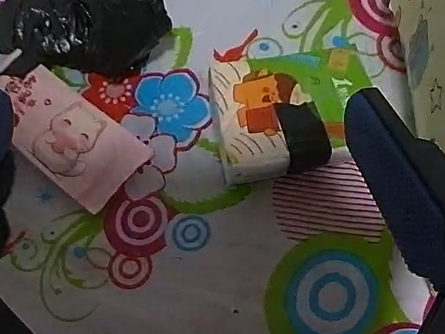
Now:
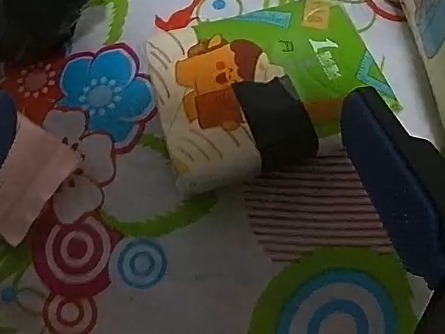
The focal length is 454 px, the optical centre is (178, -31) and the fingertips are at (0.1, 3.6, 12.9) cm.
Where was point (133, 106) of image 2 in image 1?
[193, 117]
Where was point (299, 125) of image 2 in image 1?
[319, 138]
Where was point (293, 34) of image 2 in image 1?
[320, 72]
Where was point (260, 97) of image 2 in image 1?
[292, 115]
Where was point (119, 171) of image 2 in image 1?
[179, 164]
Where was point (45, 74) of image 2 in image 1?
[123, 87]
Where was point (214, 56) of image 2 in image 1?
[262, 83]
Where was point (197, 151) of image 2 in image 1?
[245, 148]
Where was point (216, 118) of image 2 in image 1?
[260, 126]
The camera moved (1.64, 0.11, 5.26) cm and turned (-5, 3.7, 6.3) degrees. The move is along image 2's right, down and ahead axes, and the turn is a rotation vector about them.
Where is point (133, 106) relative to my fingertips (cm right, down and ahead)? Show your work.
Same point in image 1: (193, 117)
Lens distortion: too large to triangulate
Depth ≈ 15.9 cm
Right of the camera ≈ -1.6 cm
Down from the camera ≈ 5.0 cm
From the fingertips = (right, down, depth) - fingertips = (-1.6, 5.0, 15.9) - (0.1, 3.6, 12.9) = (-1.7, 1.4, 3.0) cm
If I closed now, would that point be between the fingertips? no
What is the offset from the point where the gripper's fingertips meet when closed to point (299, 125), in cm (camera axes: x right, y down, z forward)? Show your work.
Same point in image 1: (319, 138)
Lens distortion: too large to triangulate
Depth ≈ 12.1 cm
Right of the camera ≈ 3.5 cm
Down from the camera ≈ 4.5 cm
From the fingertips = (right, down, depth) - fingertips = (3.5, 4.5, 12.1) - (0.1, 3.6, 12.9) = (3.4, 0.9, -0.8) cm
If I closed now, would that point be between the fingertips? maybe
